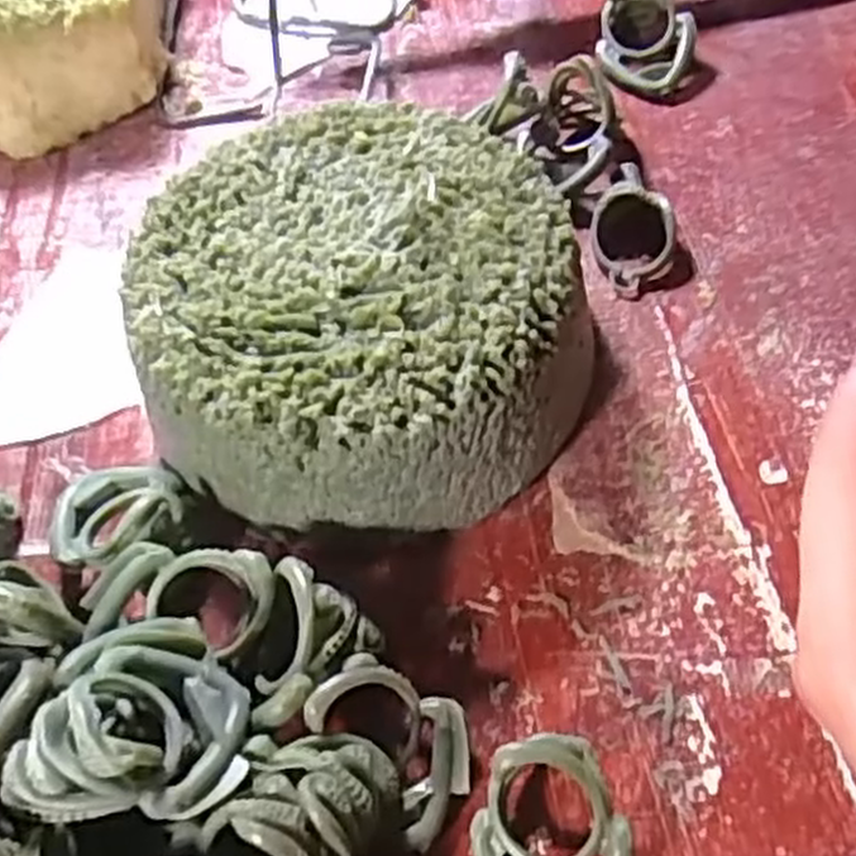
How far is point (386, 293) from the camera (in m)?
0.21
